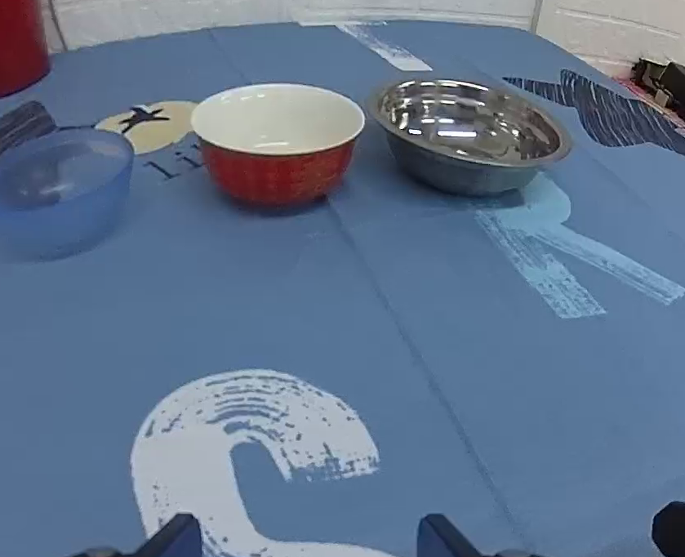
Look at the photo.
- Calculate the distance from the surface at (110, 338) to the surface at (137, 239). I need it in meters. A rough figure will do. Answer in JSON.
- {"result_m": 0.09}
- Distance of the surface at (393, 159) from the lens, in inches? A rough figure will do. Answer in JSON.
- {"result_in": 18}
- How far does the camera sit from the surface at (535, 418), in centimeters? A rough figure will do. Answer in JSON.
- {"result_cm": 28}
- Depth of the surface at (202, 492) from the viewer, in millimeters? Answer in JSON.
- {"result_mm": 233}
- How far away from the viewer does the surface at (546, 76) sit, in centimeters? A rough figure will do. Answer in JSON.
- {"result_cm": 67}
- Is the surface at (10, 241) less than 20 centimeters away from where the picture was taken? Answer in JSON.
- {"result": false}
